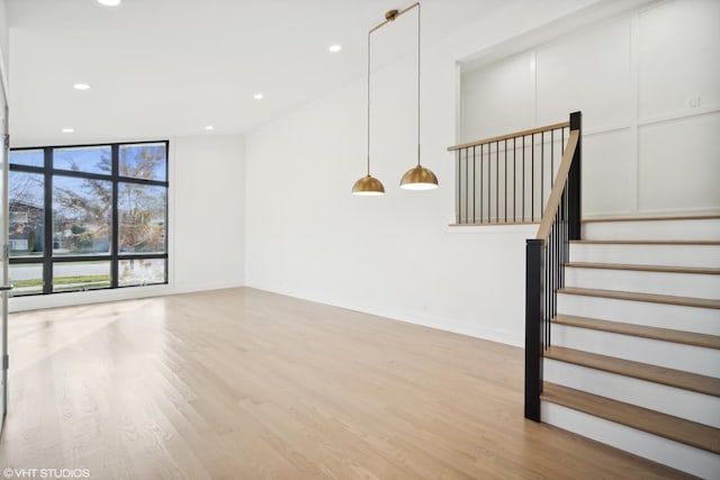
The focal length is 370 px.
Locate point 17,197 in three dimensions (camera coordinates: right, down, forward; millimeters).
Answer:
(-5797, -723, 6250)

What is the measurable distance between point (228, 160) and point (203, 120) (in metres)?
1.76

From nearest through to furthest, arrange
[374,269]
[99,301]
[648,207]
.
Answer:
[648,207] → [374,269] → [99,301]

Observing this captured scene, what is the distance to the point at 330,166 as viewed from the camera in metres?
6.67

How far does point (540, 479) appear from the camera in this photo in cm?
186

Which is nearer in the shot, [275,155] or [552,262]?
[552,262]

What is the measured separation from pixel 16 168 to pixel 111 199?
4.76 ft

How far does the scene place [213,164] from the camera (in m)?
8.59

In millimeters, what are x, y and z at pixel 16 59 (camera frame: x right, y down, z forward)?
(-3606, -1900, 3875)

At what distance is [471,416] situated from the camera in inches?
99.8

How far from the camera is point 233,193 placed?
8883 millimetres

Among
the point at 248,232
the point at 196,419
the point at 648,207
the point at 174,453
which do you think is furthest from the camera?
the point at 248,232

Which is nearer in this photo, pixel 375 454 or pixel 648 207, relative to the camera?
pixel 375 454

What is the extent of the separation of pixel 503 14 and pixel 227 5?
10.1 ft

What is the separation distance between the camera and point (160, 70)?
4656 mm

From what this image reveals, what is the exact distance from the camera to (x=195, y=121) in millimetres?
7070

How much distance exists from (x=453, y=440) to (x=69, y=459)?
2.20 m

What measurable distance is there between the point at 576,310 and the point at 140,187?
8069 mm

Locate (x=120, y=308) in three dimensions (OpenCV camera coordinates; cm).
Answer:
(-414, 119, 639)

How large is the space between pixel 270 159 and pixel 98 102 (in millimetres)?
3389

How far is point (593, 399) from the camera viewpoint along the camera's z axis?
7.56ft

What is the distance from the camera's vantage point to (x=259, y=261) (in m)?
8.58

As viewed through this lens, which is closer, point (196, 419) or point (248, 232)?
point (196, 419)
